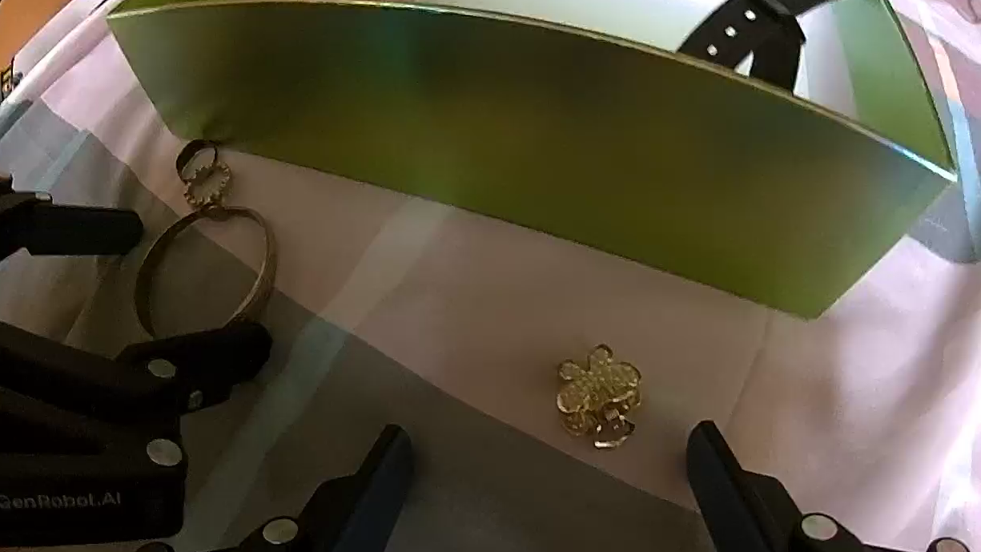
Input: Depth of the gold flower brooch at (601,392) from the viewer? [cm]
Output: Approx. 12.0cm.
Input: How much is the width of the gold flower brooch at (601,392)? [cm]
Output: Approx. 2.2cm.
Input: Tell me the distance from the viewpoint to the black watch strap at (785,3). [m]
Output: Approx. 0.091m.
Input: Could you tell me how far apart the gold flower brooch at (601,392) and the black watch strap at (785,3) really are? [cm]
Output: Approx. 10.6cm.
